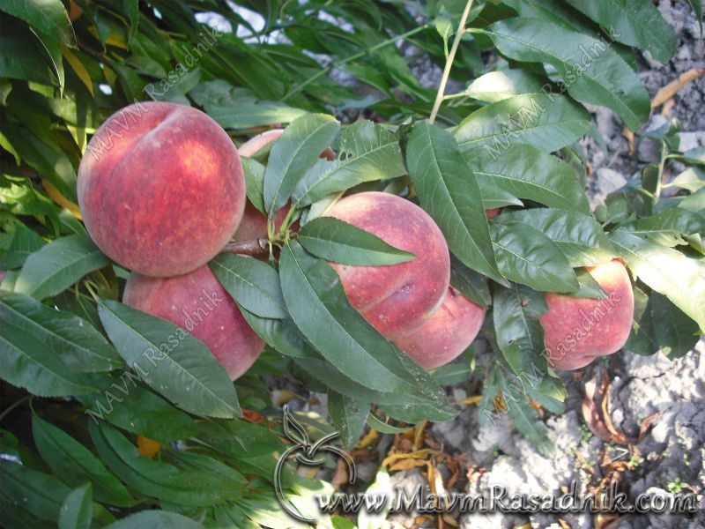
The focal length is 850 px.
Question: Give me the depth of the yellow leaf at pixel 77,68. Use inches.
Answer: 18.6

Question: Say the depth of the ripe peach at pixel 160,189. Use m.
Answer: 0.361

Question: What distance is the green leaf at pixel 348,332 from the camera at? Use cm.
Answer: 36.8

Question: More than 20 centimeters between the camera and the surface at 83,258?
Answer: Yes.

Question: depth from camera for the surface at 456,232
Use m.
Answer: 0.402

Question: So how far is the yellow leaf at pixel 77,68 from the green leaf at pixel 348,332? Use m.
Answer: 0.231

